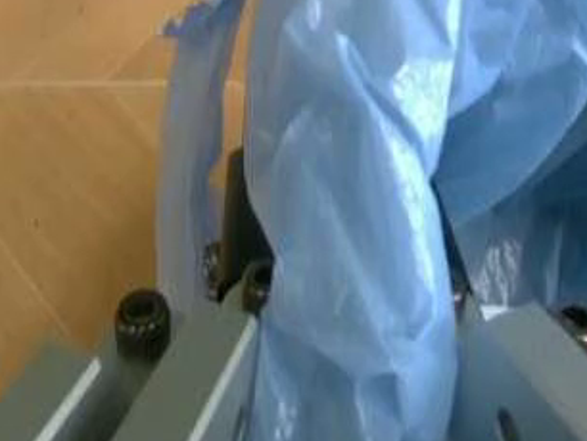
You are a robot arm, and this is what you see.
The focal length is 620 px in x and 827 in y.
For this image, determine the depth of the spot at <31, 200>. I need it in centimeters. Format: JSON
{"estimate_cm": 49.2}
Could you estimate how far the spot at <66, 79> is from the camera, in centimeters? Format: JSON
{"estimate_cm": 54.0}
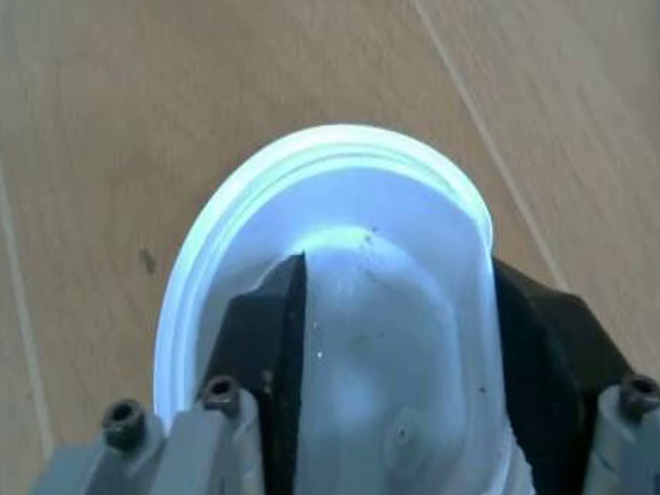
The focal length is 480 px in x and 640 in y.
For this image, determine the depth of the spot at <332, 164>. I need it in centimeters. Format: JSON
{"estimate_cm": 15.2}
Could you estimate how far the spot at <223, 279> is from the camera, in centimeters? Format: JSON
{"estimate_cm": 15.1}
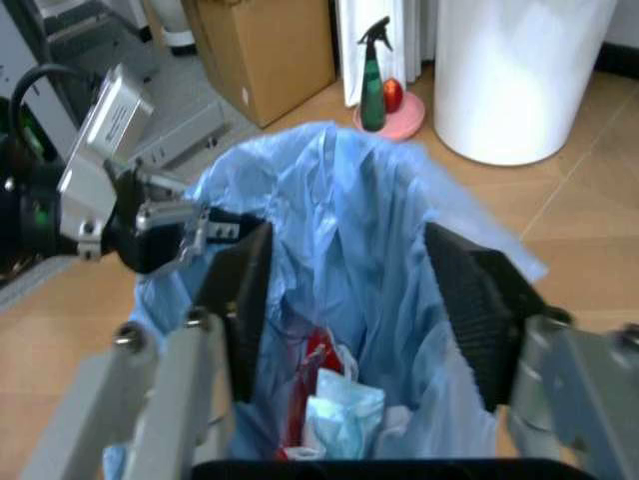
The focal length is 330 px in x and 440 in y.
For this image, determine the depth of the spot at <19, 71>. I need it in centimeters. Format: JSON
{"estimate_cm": 73.0}
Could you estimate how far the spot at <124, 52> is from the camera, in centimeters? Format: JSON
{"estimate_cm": 170.0}
